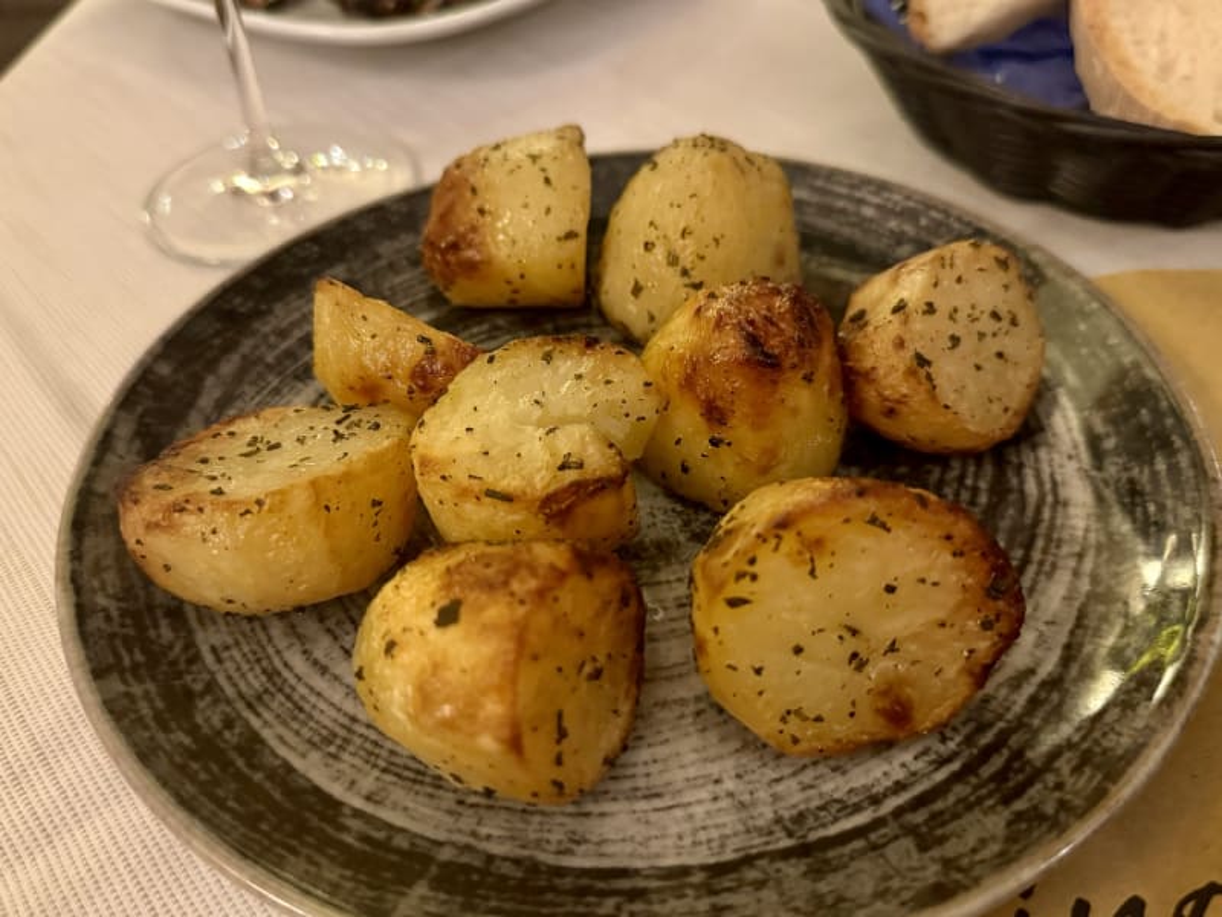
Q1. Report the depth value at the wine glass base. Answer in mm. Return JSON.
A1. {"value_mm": 467}

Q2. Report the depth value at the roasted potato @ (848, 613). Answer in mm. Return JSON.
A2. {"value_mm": 293}

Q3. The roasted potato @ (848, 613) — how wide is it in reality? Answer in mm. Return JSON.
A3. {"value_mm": 57}

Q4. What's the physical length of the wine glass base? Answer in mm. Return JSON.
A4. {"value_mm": 74}

